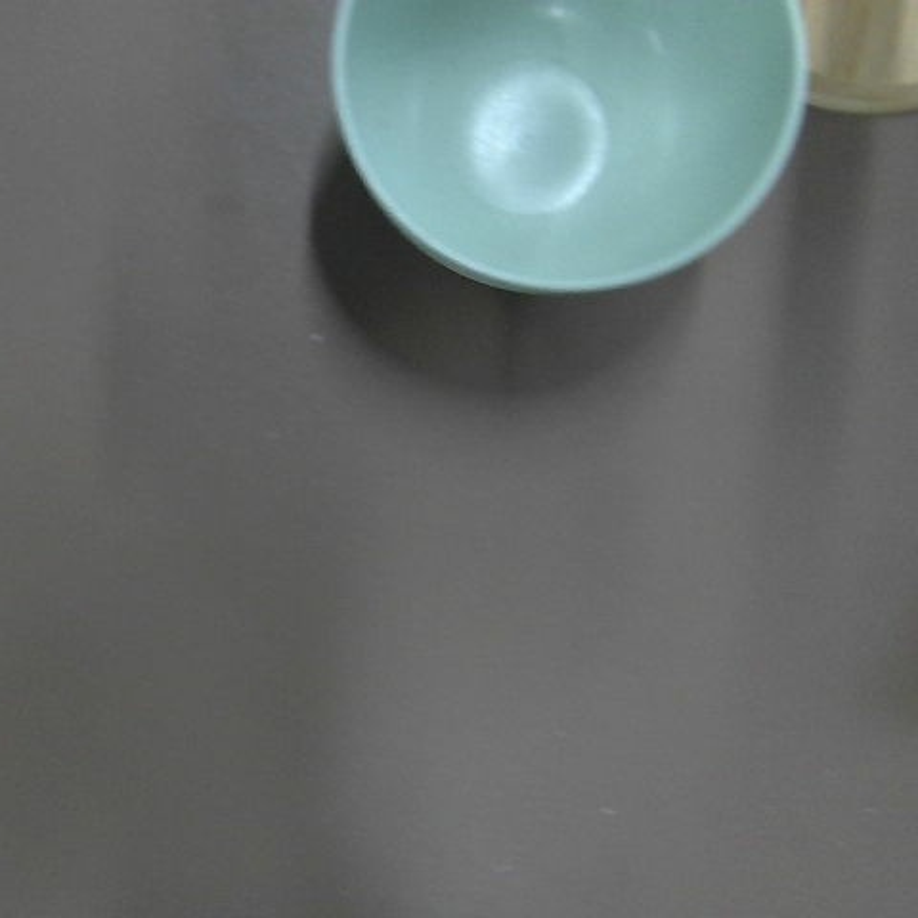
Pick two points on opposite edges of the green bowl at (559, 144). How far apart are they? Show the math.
Real size ≈ 12.6 cm
Edges: (347, 146), (792, 146)
Size in the image = 792 - 347 = 445 px
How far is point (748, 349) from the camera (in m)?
0.30
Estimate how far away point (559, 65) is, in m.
0.30
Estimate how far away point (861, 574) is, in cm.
29.9
